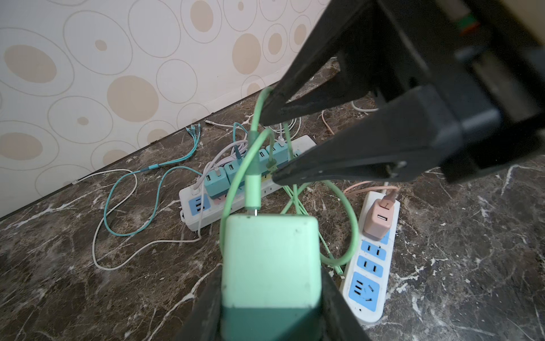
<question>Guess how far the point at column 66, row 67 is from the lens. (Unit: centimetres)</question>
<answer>36.7cm.</answer>
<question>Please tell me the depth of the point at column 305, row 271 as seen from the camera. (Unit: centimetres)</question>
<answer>7.4cm.</answer>
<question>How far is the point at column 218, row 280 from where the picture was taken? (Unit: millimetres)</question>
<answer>82mm.</answer>
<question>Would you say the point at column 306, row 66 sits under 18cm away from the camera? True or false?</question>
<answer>True.</answer>
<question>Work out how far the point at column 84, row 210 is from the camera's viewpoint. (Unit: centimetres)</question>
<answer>39.2cm.</answer>
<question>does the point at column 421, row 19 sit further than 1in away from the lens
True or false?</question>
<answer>True.</answer>
